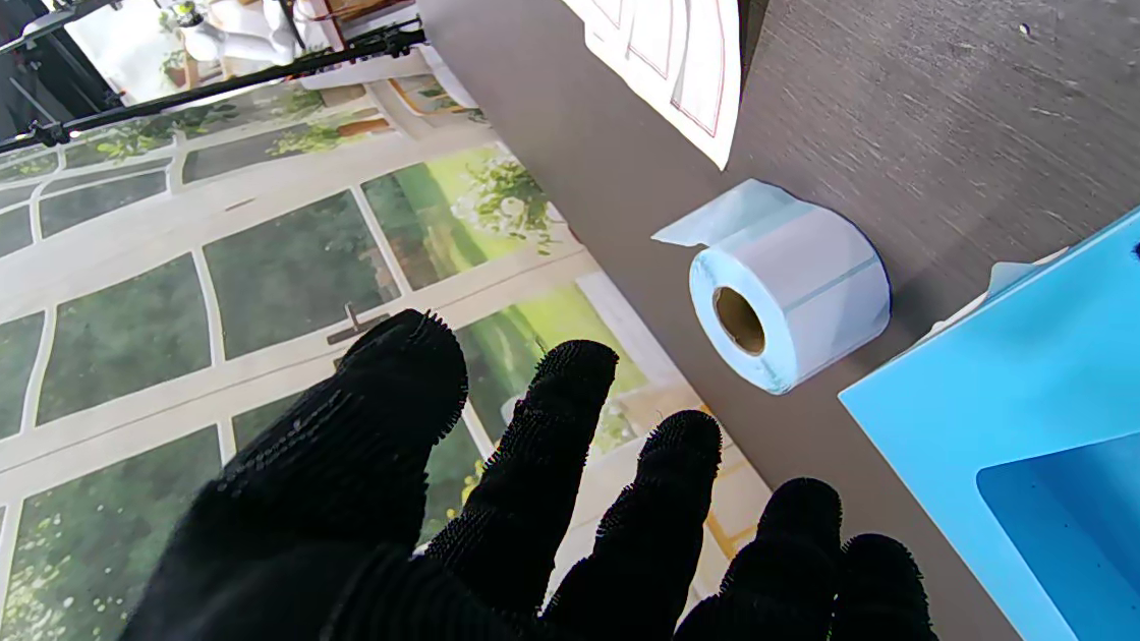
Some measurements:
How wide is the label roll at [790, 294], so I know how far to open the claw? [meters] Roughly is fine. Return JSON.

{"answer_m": 0.10}

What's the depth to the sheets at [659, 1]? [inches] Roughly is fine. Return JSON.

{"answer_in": 13}

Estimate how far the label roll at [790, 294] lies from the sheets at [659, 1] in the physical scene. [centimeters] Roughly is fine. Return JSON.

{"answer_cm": 19}

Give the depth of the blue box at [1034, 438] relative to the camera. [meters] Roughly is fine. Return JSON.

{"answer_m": 0.17}

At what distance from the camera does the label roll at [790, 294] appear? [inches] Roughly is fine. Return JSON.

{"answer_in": 10}

